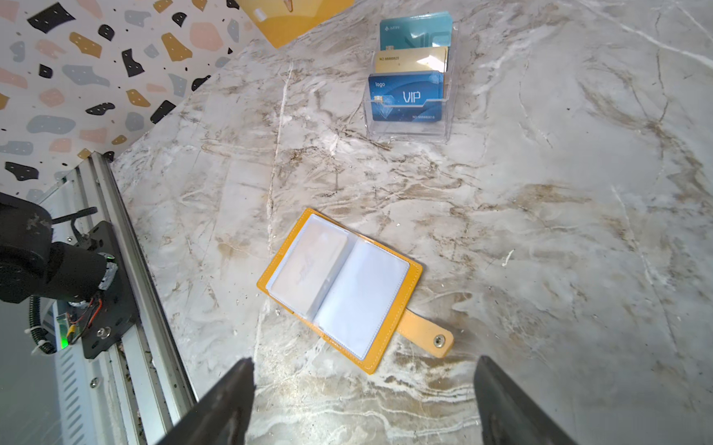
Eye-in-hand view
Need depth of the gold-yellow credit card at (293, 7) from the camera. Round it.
Maybe 20 centimetres.
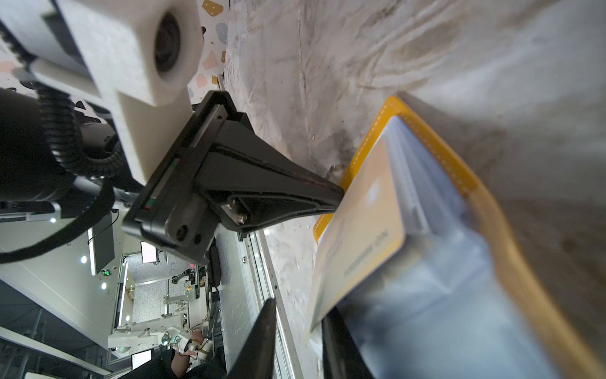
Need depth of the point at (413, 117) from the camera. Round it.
Maybe 9 centimetres.
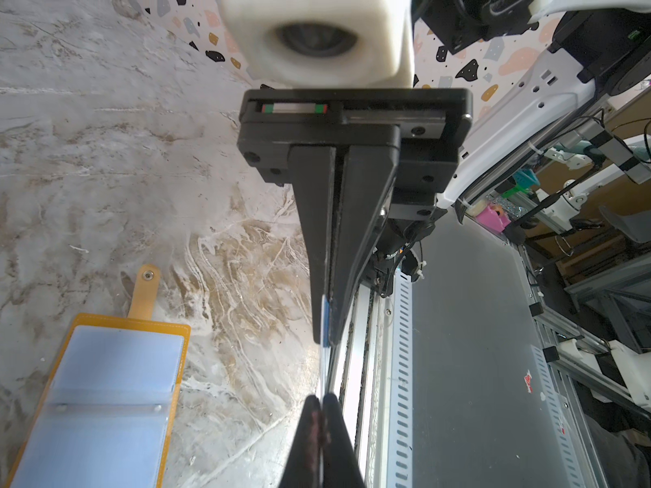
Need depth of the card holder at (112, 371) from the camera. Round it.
Maybe 25 centimetres.
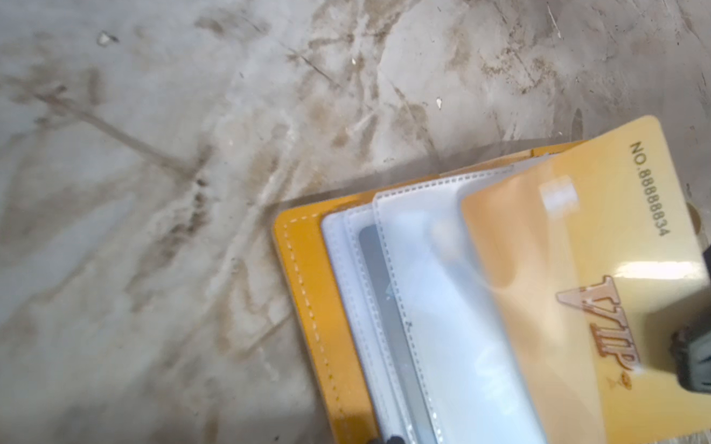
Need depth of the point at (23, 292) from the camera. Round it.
Maybe 8 centimetres.
